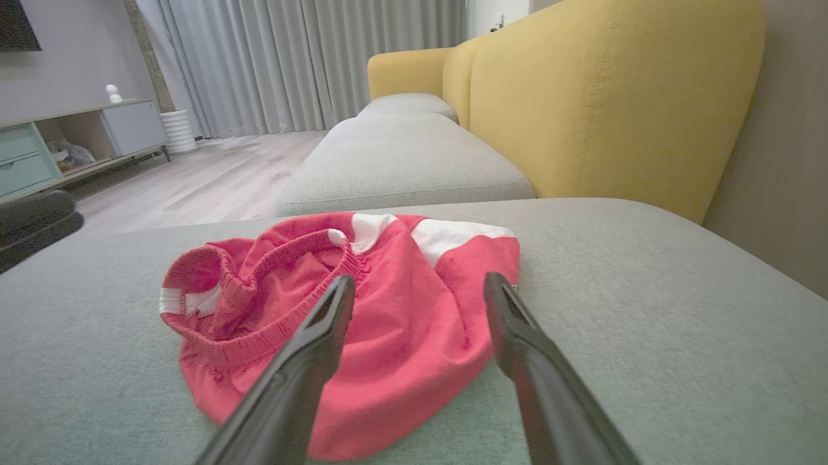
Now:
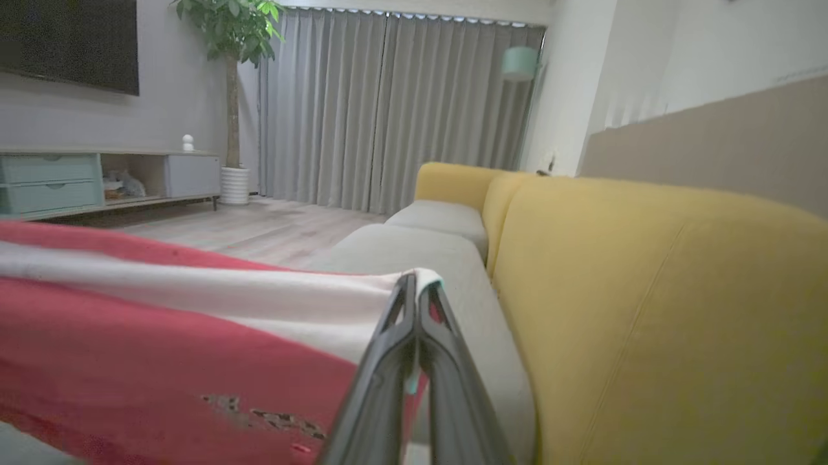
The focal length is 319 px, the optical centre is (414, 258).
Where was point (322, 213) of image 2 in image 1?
[279, 139]
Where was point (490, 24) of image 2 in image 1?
out of view
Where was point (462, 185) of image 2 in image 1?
[415, 73]
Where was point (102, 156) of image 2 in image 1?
[37, 125]
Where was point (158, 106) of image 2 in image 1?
[67, 59]
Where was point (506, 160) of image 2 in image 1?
[453, 41]
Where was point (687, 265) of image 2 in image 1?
[628, 20]
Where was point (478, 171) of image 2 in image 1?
[428, 52]
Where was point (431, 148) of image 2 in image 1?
[373, 46]
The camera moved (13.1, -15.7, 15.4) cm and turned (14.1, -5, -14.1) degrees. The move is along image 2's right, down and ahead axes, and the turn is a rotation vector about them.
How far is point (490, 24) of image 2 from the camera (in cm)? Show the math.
Same point in image 1: out of view, so can't triangulate
Estimated depth ≈ 305.9 cm
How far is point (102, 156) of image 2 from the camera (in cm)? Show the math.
Same point in image 1: (37, 125)
Lens distortion: too large to triangulate
Estimated depth ≈ 209.2 cm
